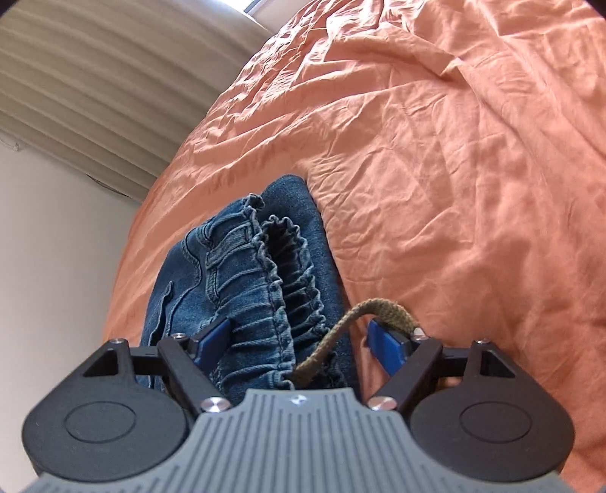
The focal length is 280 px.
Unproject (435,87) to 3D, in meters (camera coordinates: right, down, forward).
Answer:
(0.096, -0.118, 0.161)

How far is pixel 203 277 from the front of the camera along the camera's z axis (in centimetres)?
19.4

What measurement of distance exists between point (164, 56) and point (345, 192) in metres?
1.569

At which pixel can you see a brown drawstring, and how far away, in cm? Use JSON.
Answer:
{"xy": [379, 307], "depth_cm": 12.3}

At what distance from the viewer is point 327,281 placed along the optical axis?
0.545 feet

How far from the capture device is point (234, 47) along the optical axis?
46.33 inches

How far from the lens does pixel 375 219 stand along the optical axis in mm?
158

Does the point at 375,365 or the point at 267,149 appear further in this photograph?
the point at 267,149

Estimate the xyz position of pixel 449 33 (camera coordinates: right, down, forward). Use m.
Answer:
(0.129, -0.190, 0.165)

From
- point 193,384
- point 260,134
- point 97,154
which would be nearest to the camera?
point 193,384

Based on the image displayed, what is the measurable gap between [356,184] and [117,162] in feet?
6.406

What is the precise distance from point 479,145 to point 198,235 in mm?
197

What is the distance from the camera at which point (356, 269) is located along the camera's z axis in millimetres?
155

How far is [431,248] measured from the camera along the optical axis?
12.4 cm

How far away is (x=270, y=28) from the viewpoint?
1187 mm

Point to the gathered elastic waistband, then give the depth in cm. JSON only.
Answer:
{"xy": [265, 273], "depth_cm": 15.1}

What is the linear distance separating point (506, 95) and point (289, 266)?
161mm

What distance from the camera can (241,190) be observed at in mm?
339

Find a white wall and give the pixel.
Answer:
(49, 247)

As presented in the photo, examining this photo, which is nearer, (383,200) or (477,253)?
(477,253)
